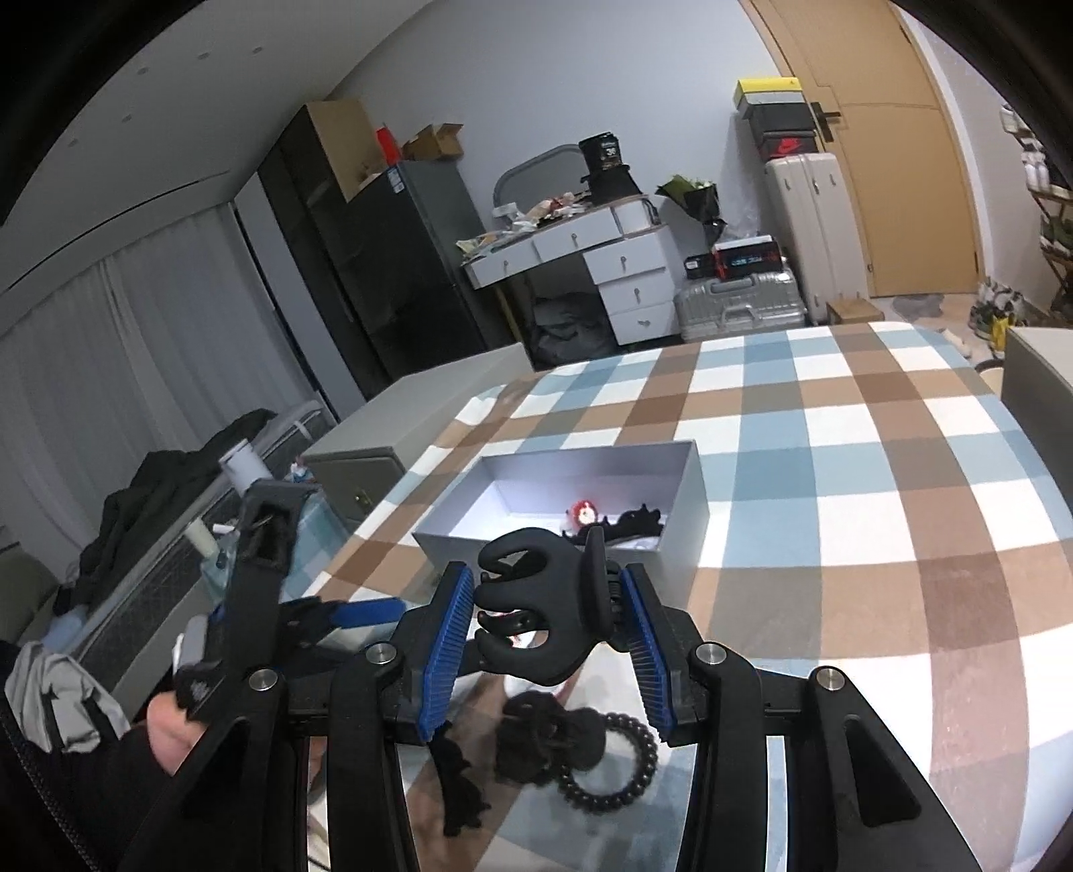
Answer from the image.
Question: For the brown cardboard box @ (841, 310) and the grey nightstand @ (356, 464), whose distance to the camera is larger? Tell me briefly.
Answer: The brown cardboard box, by depth.

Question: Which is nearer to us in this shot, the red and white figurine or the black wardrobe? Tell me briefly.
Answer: The red and white figurine is nearer the lens.

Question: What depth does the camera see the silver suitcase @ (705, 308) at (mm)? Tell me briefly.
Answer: 1317 millimetres from the camera.

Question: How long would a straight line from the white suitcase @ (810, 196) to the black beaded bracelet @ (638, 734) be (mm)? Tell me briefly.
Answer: My estimate is 1658 millimetres.

